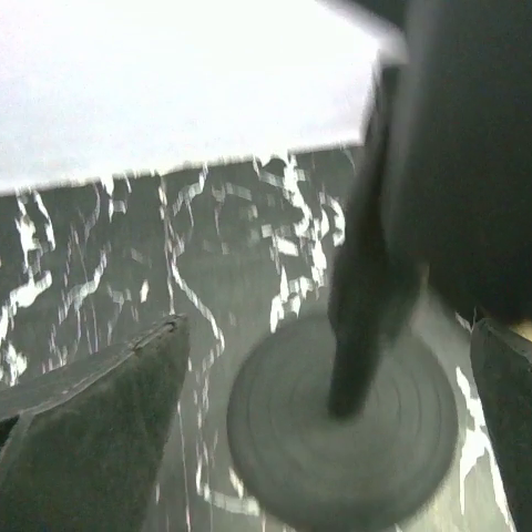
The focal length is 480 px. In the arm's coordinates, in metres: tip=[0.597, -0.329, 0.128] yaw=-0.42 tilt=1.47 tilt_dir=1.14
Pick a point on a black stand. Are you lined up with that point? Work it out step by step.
Black stand: at (343, 421)
Where the gripper would land, going straight down: (317, 413)
Error right in the image ≈ 0.011 m
Error up in the image ≈ -0.004 m
Image right, in the arm's axes = (cos(yaw), sin(yaw)) = (cos(-0.42), sin(-0.42)) = (0.913, -0.408)
Image up, in the arm's axes = (-sin(yaw), cos(yaw)) = (0.408, 0.913)
Move = error right * image right + error up * image up = 0.011 * (0.913, -0.408) + (-0.004) * (0.408, 0.913) = (0.008, -0.008) m
New position = tip + move = (0.597, -0.329) + (0.008, -0.008) = (0.605, -0.337) m
Distance to move = sqrt(0.008^2 + (-0.008)^2) = 0.011 m
Lined up (within 0.02 m)? 0.011 < 0.02, so yes
